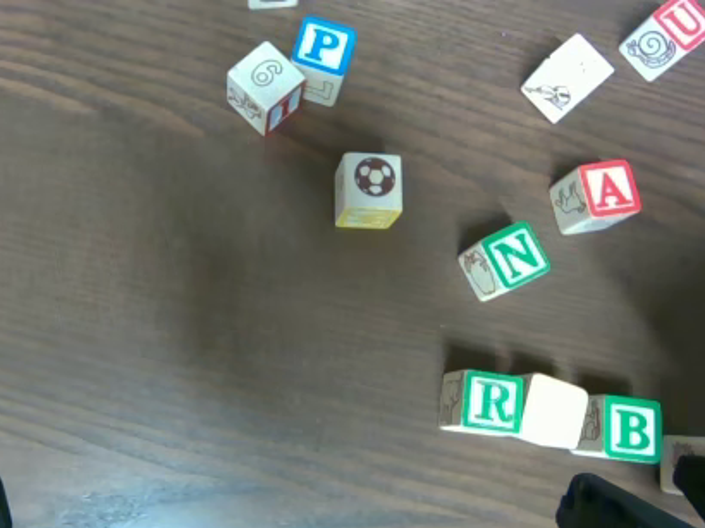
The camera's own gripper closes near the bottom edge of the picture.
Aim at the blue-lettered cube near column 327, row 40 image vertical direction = up
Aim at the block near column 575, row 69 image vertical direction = up
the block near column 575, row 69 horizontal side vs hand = right
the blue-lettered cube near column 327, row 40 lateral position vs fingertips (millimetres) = 26 right
